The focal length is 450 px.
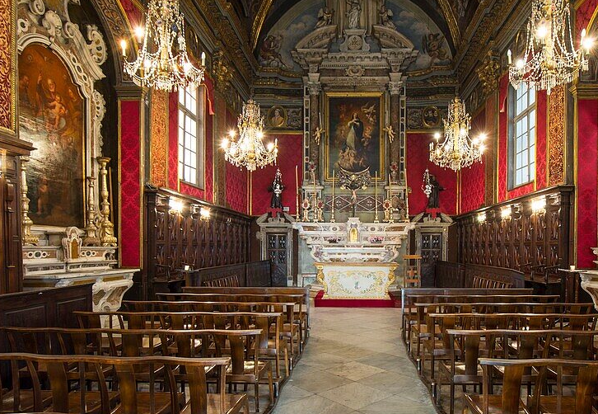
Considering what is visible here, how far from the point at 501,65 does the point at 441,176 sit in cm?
566

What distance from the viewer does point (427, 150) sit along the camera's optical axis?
1726 centimetres

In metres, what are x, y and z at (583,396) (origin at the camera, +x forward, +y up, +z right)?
(2.55, -1.14, 1.72)

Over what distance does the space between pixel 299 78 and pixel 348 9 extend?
3.25m

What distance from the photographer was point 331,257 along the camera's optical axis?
13.6 metres

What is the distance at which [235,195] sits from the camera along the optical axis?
54.6 feet

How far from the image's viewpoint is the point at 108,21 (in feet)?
29.1

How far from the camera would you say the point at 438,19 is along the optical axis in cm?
1683

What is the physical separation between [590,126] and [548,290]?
10.7 ft

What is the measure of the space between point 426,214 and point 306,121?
5.79m

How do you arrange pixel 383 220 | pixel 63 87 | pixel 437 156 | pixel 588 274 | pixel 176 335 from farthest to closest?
pixel 383 220 → pixel 437 156 → pixel 63 87 → pixel 588 274 → pixel 176 335

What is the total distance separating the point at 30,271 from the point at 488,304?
6017 mm

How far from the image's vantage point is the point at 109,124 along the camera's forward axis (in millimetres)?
9333

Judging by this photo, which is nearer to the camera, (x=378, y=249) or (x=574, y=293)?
(x=574, y=293)

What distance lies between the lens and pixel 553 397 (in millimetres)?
3255

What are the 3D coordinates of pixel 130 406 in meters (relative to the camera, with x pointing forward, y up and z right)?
(2.89, -1.21, -1.00)

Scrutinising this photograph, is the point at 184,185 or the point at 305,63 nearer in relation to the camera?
the point at 184,185

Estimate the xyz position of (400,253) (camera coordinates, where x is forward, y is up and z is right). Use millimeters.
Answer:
(15110, -1590, 3506)

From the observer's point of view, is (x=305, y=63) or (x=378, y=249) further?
(x=305, y=63)

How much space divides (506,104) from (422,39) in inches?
271

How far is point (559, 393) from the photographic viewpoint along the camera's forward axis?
9.13 ft

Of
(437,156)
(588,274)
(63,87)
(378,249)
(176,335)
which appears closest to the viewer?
(176,335)

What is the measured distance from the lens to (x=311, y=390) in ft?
16.9
